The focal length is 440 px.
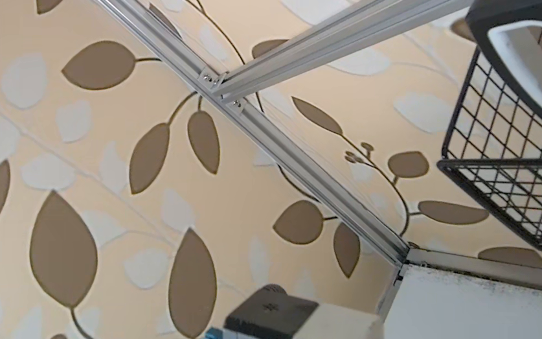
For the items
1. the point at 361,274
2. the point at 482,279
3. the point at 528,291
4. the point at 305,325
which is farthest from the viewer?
the point at 361,274

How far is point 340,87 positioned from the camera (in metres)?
0.56

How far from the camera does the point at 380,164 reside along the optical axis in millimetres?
655

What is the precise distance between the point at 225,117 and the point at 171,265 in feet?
0.79

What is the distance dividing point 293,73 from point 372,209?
1.062 ft

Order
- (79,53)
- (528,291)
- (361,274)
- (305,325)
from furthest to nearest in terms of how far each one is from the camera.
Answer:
(361,274) > (528,291) > (79,53) > (305,325)

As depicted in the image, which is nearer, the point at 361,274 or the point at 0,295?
the point at 0,295

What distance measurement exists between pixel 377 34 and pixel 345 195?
392mm

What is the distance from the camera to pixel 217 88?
681mm

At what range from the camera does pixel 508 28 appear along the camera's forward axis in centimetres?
20.9

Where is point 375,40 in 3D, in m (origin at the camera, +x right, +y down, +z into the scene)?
(0.094, -0.118, 0.450)

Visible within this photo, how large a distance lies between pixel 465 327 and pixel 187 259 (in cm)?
38.3

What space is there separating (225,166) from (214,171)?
21mm

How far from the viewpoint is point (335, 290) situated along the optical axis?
82.5cm

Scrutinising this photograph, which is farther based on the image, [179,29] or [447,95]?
[179,29]

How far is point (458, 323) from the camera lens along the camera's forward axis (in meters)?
0.70

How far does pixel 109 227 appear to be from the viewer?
62.7 centimetres

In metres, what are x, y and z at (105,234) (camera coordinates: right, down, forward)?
(-0.247, 0.092, 0.624)

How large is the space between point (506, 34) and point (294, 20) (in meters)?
0.31

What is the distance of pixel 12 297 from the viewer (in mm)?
555

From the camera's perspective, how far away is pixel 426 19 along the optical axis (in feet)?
1.29

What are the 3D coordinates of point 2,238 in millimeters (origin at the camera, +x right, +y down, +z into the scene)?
(-374, 94, 548)

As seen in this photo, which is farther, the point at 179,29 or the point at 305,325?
the point at 179,29
